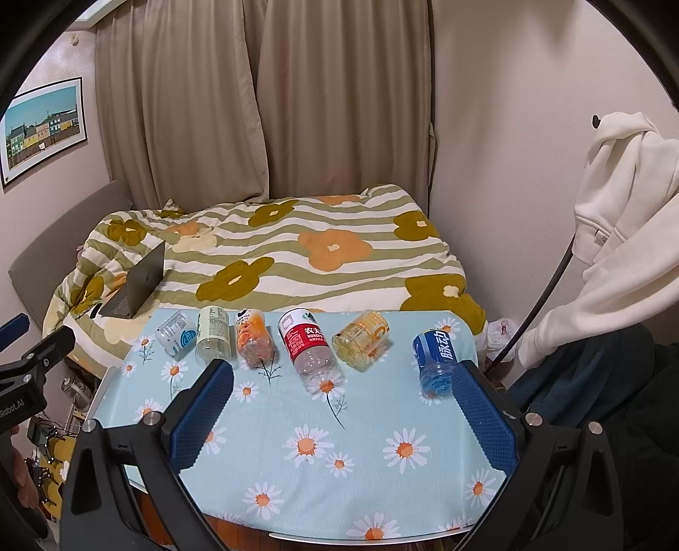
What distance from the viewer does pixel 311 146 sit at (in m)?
1.395

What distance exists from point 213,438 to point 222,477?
0.219 feet

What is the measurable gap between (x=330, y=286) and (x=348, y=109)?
3.652 ft

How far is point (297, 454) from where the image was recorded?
0.302m

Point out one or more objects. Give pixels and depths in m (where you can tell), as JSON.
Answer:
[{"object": "red-label cup", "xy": [308, 346], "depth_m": 0.378}, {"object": "white hoodie", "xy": [624, 178]}, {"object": "blue cup", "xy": [435, 356], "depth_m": 0.352}]

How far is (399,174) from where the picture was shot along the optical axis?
1529mm

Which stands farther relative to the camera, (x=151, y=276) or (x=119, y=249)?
(x=119, y=249)

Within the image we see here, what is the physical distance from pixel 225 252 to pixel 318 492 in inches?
40.52

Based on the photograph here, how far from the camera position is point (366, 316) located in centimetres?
42.2

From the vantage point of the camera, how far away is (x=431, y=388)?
352mm

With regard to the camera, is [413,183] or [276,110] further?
[413,183]

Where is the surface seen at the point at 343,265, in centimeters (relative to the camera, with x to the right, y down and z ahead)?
(1.1, -8.7, 95.7)

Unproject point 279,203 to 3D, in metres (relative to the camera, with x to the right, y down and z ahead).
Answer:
(-0.349, -0.485, 1.402)

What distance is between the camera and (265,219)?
4.186 ft

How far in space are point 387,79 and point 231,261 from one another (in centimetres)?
134.1

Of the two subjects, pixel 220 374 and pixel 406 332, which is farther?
pixel 406 332

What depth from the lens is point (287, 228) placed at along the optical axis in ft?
3.603

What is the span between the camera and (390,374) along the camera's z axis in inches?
15.78
